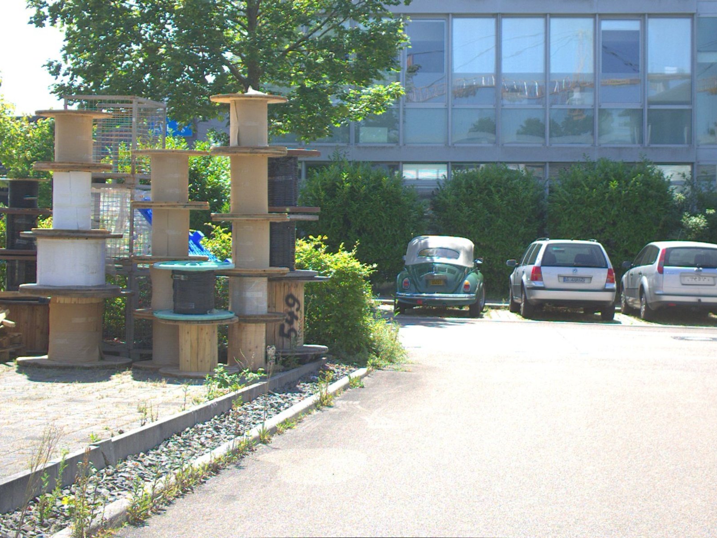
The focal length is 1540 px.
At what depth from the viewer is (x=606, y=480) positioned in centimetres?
992

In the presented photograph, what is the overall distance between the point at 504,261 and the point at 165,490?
86.5 feet

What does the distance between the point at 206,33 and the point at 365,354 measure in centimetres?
1064

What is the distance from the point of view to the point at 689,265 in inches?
1102

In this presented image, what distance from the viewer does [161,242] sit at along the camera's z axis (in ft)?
57.0

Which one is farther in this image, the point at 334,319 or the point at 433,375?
the point at 334,319

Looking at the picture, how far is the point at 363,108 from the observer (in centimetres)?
3133

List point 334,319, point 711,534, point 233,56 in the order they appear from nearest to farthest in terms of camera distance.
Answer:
point 711,534 < point 334,319 < point 233,56

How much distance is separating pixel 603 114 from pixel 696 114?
2.24 m

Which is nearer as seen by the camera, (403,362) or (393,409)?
(393,409)

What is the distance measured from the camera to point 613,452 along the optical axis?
1130 centimetres

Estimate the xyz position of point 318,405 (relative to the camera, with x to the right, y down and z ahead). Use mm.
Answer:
(-352, 1202, 13563)

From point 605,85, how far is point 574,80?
0.75 meters

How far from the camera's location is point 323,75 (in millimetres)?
32167

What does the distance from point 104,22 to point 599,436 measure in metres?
17.9

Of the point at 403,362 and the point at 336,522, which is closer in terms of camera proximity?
the point at 336,522

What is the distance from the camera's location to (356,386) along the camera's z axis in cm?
1529

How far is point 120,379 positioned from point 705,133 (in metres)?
25.4

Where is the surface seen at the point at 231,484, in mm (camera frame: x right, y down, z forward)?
(-804, 1359, 9754)

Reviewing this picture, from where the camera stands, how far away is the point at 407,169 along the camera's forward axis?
39.1 metres

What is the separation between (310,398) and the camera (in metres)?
14.1

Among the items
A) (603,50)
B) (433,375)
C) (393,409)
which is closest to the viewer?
(393,409)

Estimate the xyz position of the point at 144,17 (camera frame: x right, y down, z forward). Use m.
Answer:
(-3.81, -4.44, 27.36)
